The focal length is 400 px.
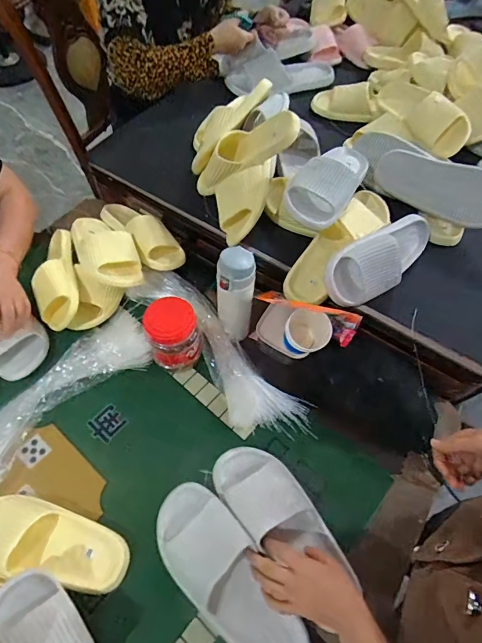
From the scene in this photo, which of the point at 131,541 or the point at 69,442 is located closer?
the point at 131,541

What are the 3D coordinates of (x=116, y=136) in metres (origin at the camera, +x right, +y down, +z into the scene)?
(-0.375, -0.557, 1.191)

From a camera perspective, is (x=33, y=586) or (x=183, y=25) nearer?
(x=33, y=586)

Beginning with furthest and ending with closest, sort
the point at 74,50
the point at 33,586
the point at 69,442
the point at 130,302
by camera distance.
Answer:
the point at 74,50
the point at 130,302
the point at 69,442
the point at 33,586

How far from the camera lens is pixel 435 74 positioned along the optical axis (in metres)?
0.97

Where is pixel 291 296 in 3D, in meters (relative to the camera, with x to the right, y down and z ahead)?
(0.096, -0.048, 0.744)

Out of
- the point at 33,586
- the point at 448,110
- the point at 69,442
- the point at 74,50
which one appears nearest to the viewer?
the point at 33,586

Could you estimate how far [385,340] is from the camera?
74.7cm

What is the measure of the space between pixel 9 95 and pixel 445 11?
2.25 m

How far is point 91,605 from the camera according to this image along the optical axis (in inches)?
21.97

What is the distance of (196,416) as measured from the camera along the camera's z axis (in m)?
0.73

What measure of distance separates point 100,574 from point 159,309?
40.4cm

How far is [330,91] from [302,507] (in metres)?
0.99

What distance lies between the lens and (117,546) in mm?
605

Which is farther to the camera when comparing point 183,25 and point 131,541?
point 183,25

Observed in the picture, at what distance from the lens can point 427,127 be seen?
930 millimetres

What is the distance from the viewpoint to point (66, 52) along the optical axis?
51.25 inches

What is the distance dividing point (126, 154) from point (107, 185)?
12.84 inches

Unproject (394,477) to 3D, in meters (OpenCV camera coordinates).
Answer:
(0.264, 0.268, 0.681)

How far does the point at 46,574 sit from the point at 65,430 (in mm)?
223

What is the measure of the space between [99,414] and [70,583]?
0.851 feet

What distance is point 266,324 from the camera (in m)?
0.73

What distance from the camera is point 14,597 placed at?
20.95 inches
